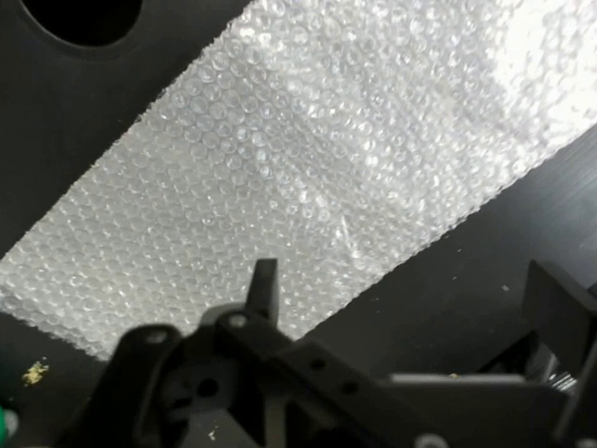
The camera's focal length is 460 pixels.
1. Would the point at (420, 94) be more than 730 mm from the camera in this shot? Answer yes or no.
no
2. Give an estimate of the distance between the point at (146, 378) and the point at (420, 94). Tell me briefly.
Just about 263 mm.
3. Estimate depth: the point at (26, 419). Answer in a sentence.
It's 441 mm away.
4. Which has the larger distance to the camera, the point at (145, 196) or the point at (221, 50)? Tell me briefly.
Probably the point at (145, 196).
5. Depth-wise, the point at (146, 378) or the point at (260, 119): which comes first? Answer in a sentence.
The point at (146, 378) is in front.
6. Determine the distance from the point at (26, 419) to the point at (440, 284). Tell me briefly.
Roughly 404 mm.
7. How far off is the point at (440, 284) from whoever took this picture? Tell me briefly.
381 mm.
